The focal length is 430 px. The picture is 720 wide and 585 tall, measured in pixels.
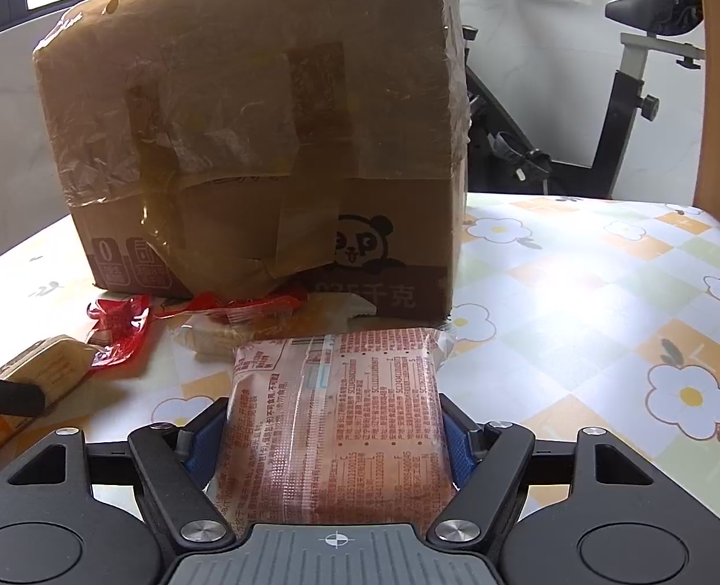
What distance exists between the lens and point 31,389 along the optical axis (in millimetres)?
175

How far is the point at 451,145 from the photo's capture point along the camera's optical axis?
0.663 ft

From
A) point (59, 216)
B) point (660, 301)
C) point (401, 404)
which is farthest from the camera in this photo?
point (59, 216)

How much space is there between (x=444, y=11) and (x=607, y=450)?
18.8cm

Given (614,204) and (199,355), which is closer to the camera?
(199,355)

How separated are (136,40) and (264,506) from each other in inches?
9.70

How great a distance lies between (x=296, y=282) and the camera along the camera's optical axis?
0.826ft

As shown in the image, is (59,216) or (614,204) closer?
(614,204)

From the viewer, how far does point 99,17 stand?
18.9 cm

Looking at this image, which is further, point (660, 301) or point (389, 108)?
point (660, 301)

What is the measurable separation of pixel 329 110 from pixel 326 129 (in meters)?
0.010

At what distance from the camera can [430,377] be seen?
119 mm

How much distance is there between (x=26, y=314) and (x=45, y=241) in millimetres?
239

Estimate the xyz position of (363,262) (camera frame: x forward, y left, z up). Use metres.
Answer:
(0.245, -0.002, 0.017)

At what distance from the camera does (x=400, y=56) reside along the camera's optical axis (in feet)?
0.594

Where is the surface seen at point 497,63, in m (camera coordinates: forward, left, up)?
(1.253, -0.472, 0.766)

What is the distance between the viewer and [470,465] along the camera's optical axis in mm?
90

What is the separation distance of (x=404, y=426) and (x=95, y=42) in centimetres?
27.6

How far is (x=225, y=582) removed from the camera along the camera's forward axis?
4.4 centimetres

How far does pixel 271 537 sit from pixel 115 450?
1.86 inches

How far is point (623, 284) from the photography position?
0.270 m

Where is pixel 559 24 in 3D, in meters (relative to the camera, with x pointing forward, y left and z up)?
(0.992, -0.599, 0.784)

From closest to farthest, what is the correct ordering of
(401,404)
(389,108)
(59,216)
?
(401,404) → (389,108) → (59,216)
